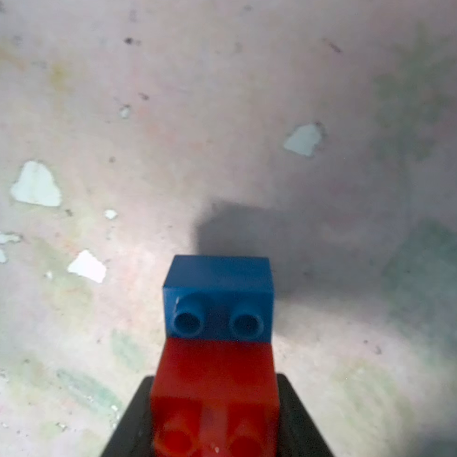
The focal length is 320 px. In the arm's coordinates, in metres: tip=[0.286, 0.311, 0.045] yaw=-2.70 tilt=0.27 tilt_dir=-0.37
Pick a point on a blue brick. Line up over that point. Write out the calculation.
Blue brick: pixel (219, 287)
Where the gripper would land: (206, 386)
Offset right in the image: about 0.003 m
Offset up in the image: about 0.028 m
Image right, in the arm's axes = (cos(yaw), sin(yaw)) = (cos(-2.70), sin(-2.70)) = (-0.904, -0.427)
Image up, in the arm's axes = (-sin(yaw), cos(yaw)) = (0.427, -0.904)
Move = offset right * image right + offset up * image up = 0.003 * (-0.904, -0.427) + 0.028 * (0.427, -0.904) = (0.009, -0.027) m
New position = tip + move = (0.286, 0.311) + (0.009, -0.027) = (0.295, 0.284) m
Distance to move = sqrt(0.009^2 + (-0.027)^2) = 0.028 m
Already lined up (within 0.02 m)? 0.028 >= 0.02, so no
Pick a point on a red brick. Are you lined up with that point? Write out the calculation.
Red brick: pixel (214, 371)
Where the gripper would land: (206, 386)
Offset right in the image: about 0.003 m
Offset up in the image: about 0.012 m
Image right, in the arm's axes = (cos(yaw), sin(yaw)) = (cos(-2.70), sin(-2.70)) = (-0.904, -0.427)
Image up, in the arm's axes = (-sin(yaw), cos(yaw)) = (0.427, -0.904)
Move = offset right * image right + offset up * image up = 0.003 * (-0.904, -0.427) + 0.012 * (0.427, -0.904) = (0.002, -0.012) m
New position = tip + move = (0.286, 0.311) + (0.002, -0.012) = (0.288, 0.299) m
Distance to move = sqrt(0.002^2 + (-0.012)^2) = 0.012 m
Lined up (within 0.02 m)? 0.012 < 0.02, so yes
